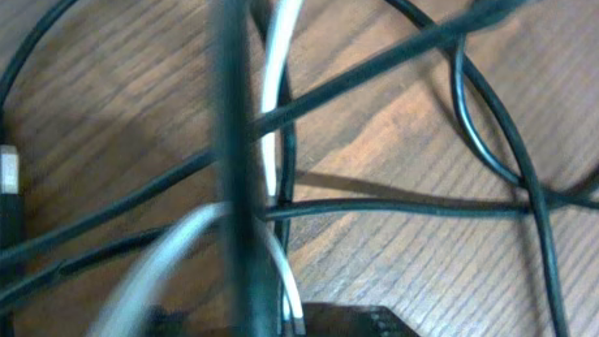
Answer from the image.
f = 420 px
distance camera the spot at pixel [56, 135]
14.0 centimeters.
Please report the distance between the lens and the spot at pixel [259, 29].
16.2 centimeters.
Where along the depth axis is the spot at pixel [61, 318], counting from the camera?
12.8 centimeters.
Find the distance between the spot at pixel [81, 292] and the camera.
13.0 centimeters.
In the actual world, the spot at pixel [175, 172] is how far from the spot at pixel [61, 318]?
5.9 centimeters.
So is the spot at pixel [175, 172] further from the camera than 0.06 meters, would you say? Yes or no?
Yes.
